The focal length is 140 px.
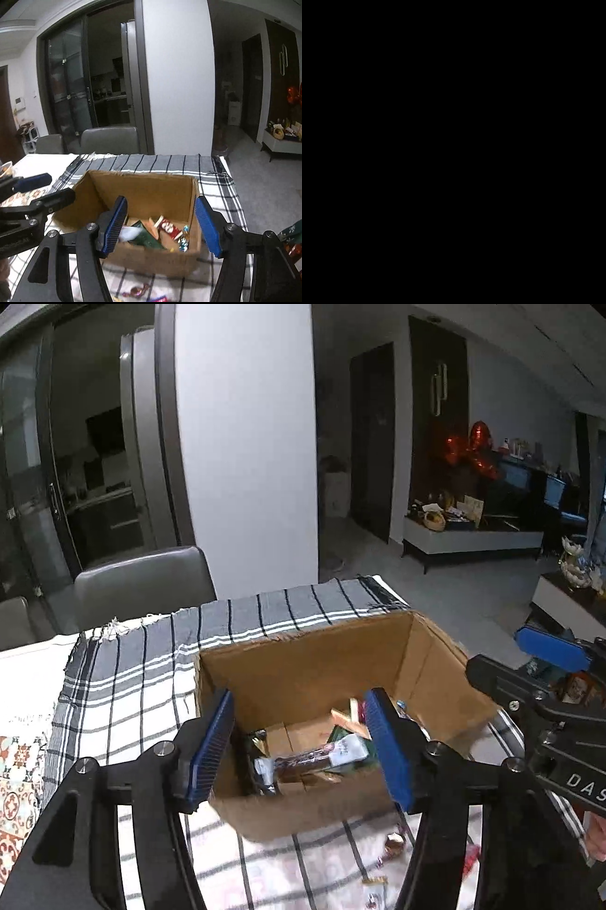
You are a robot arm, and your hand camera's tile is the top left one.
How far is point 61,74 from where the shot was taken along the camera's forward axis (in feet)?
4.583

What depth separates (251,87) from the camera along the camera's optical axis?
2.159 meters

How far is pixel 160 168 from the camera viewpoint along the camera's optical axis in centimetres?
54.7

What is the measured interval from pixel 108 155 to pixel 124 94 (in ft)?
9.941

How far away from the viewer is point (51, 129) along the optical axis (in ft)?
5.781

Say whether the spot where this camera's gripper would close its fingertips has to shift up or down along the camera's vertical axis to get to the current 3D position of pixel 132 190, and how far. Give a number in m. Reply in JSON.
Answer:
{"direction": "down", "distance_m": 0.038}

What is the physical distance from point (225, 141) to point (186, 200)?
2.403 meters

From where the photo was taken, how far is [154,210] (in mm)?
310

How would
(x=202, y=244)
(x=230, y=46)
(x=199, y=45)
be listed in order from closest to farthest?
(x=202, y=244) → (x=199, y=45) → (x=230, y=46)

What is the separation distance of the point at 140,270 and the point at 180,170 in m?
0.378

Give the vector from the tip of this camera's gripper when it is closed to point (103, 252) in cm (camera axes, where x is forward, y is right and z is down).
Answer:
(-6.7, -3.7, 0.9)

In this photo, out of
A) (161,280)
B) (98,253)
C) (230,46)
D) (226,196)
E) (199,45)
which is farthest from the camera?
(230,46)

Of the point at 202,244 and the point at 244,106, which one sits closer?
the point at 202,244

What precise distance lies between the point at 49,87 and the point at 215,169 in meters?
2.203

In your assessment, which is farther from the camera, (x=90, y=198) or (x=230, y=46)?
(x=230, y=46)

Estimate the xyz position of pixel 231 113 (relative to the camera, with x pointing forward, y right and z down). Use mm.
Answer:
(2875, 1856, -917)

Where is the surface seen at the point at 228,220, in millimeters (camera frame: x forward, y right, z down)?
(295, 197, 178)

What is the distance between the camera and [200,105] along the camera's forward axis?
1.199 meters

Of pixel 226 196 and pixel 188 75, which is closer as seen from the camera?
pixel 226 196

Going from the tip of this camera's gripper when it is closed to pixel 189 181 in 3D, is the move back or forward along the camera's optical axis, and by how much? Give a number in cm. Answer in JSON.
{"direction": "forward", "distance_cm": 12.4}

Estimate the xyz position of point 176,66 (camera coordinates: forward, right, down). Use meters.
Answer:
(1.073, 0.210, -0.741)

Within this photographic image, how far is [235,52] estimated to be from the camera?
2.271m

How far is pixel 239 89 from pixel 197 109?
94.72 inches

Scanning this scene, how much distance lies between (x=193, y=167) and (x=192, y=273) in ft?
1.263

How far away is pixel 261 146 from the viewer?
6.437 feet

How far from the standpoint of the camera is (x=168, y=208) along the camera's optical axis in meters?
0.298

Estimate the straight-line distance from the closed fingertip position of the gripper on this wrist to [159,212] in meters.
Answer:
0.209
